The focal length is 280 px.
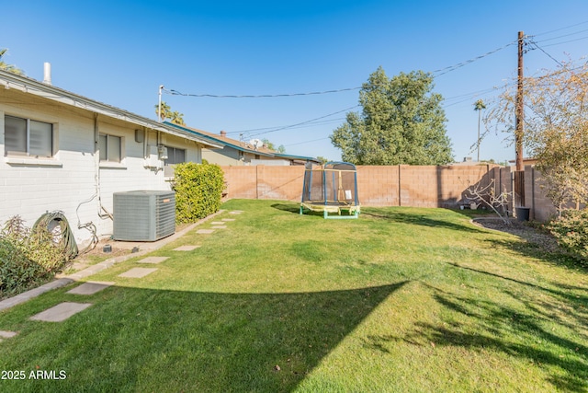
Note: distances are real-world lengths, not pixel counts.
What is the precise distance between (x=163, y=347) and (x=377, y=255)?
368cm

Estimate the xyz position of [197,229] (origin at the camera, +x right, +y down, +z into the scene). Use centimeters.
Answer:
(-256, 87, 727)

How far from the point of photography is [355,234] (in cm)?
671

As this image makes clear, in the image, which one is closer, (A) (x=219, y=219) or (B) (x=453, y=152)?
(A) (x=219, y=219)

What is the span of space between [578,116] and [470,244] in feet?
10.4

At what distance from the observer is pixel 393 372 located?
193 cm

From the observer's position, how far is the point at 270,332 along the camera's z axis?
96.0 inches

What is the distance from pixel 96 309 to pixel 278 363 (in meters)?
2.11

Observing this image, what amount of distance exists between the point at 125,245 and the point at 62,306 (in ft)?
9.29

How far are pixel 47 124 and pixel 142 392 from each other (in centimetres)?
514

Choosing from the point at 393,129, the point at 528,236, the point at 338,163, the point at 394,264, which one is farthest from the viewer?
the point at 393,129

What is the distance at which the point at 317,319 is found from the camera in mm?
2676

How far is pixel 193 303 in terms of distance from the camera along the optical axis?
9.92 feet

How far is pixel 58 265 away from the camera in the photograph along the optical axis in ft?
13.1

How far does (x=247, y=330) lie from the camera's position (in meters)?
2.46

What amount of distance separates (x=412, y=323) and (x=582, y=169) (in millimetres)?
5291

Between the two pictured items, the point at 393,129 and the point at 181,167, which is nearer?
the point at 181,167

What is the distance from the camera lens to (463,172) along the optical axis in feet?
40.4

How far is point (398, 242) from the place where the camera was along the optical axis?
5.80 metres

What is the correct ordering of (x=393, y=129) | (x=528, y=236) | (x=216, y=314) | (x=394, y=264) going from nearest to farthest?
(x=216, y=314) < (x=394, y=264) < (x=528, y=236) < (x=393, y=129)

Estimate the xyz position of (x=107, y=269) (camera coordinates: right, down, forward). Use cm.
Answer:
(-287, 112, 425)

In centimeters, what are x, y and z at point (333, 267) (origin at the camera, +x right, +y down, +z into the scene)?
(61, 110, 428)

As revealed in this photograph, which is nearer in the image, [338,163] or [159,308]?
[159,308]
